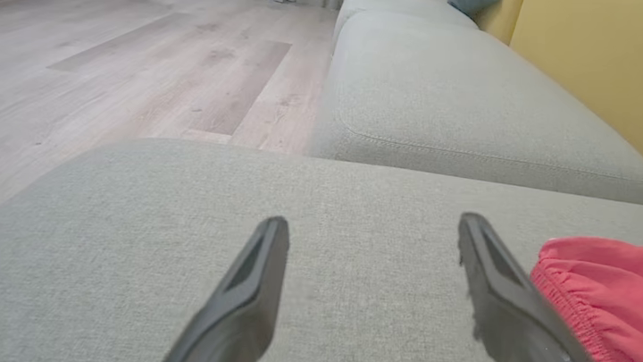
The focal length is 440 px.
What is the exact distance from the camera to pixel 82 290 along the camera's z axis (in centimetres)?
27.1

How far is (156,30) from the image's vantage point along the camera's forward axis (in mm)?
2229

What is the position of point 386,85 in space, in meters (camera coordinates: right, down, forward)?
(0.112, -0.164, 0.745)

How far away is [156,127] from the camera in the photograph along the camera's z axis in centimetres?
130.2

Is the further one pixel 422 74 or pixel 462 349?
pixel 422 74

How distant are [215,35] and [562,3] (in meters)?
1.680

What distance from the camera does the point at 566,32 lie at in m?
1.103

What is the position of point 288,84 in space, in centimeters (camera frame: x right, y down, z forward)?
(-12.9, -38.5, 178.1)

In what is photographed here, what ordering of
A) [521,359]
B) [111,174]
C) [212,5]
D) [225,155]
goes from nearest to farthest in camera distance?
[521,359], [111,174], [225,155], [212,5]

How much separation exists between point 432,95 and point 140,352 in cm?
60.3

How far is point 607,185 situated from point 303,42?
6.763 feet

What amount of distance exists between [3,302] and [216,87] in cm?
146.2

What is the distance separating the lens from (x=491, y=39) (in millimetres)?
1359

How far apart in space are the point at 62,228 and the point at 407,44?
87.8 cm

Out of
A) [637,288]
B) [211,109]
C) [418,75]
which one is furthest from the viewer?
[211,109]

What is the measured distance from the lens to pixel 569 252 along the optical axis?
0.257 m

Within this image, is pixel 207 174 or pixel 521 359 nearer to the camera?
pixel 521 359

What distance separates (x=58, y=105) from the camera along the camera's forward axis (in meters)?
1.348

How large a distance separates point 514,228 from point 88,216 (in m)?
0.339

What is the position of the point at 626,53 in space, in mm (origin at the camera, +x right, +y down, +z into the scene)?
(628, -266, 834)

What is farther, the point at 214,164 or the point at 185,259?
the point at 214,164

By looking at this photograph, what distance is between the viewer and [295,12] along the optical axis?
125.58 inches

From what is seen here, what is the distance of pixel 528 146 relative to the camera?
0.628 metres
